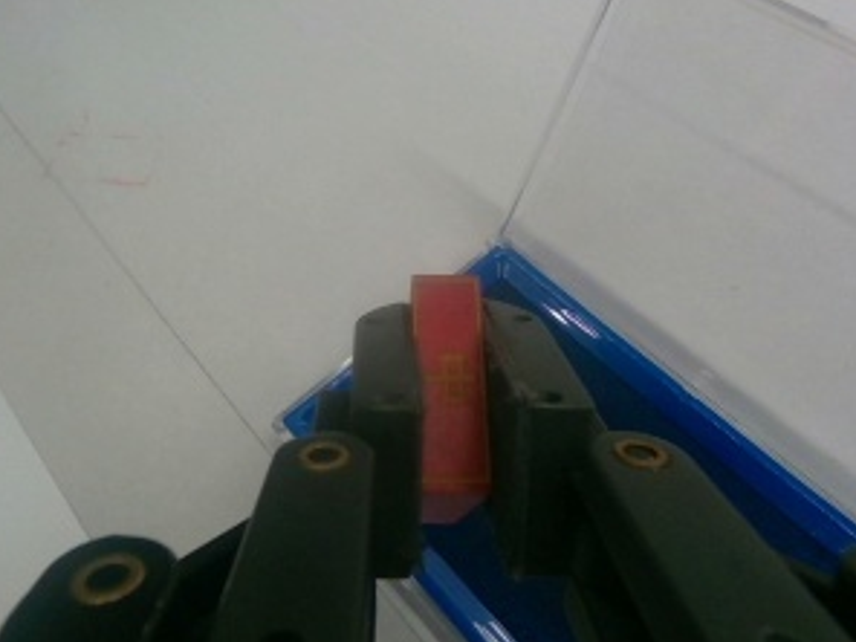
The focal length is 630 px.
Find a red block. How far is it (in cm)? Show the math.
Location: (449, 331)
Edge pixels: (445, 277), (458, 519)
Apparent size = √((458 - 445)² + (519 - 277)²) = 242 px
Physical size ≈ 4.0 cm
Depth = focal length × physical size / apparent size = 630 × 4.0 / 242 = 10.4 cm
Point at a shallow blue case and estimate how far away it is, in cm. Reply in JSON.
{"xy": [504, 611], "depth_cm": 13.9}
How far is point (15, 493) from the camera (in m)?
0.18
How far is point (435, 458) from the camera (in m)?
0.09
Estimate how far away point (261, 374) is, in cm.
18.9
